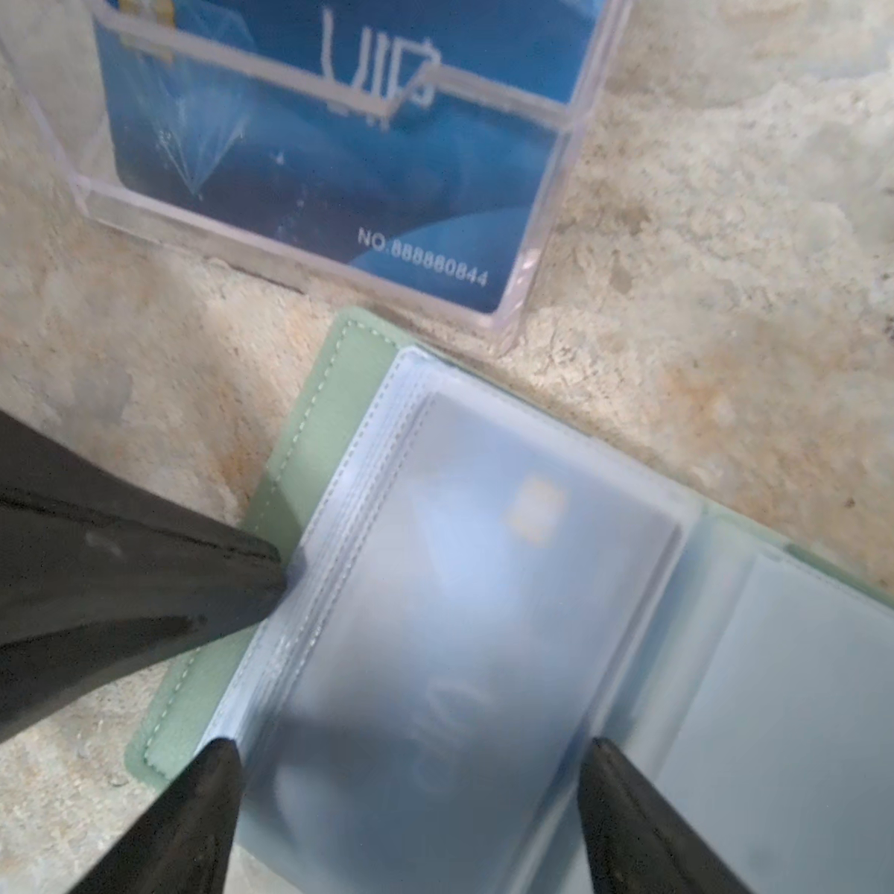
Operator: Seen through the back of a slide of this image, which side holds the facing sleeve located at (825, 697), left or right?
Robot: Left.
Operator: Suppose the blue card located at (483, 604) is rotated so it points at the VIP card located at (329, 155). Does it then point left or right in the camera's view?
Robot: Left.
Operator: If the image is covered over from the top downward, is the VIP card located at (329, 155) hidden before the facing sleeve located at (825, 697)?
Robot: Yes.
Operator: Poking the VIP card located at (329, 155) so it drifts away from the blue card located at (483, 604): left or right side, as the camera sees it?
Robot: Right.
